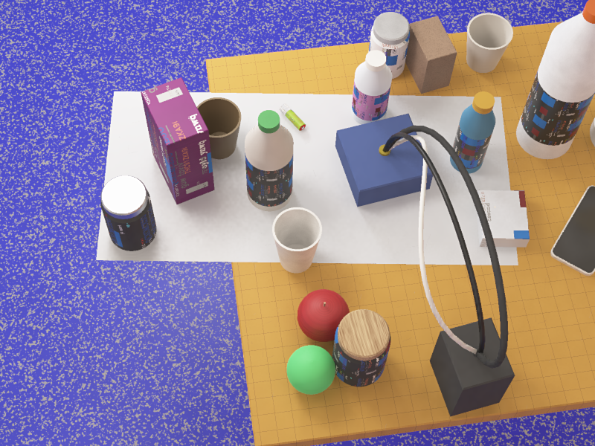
What's the distance to the point at <340, 279> from the camera position?

about 1.54m

Quick one: depth of the phone located at <579, 237>?

about 1.57m

Checking: how far is the box located at <430, 54> from my camera right now?

about 1.62m

distance the point at <506, 66> and the jar located at <391, 39>

about 0.23m

Range to the jar located at <391, 39>?

about 1.61m

